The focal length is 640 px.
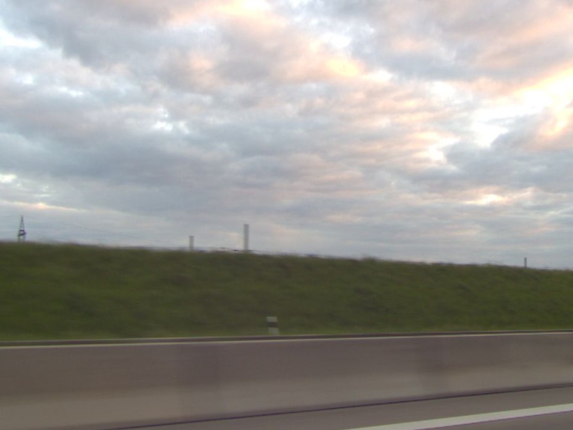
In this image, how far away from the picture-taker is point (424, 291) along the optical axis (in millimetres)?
40861

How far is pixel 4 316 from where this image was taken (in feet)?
84.4

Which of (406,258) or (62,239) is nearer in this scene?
(62,239)

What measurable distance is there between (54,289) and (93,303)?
1.84 metres

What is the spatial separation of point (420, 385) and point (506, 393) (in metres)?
1.67

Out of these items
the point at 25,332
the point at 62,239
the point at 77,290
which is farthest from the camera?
the point at 62,239

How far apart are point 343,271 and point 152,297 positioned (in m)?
13.7

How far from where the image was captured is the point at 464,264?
47.6 metres

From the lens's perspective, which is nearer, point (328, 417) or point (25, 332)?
point (328, 417)

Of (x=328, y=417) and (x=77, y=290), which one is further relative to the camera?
(x=77, y=290)

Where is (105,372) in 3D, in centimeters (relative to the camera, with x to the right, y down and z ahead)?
(-185, 155, 641)

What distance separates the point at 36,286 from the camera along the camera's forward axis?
2831cm

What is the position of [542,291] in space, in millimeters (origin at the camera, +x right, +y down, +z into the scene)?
(18715, 5418, 47120)

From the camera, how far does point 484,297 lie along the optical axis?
4315cm

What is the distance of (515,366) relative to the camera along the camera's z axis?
382 inches

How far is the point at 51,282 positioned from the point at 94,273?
2.41 m

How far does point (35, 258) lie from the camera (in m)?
30.3

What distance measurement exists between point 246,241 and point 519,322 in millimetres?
25736

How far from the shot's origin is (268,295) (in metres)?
34.0

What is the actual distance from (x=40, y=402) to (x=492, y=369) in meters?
6.44

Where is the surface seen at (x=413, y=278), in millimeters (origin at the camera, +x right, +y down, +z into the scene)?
(8347, 4025, 42341)

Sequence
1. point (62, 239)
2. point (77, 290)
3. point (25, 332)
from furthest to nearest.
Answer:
point (62, 239), point (77, 290), point (25, 332)

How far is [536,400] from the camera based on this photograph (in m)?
8.80
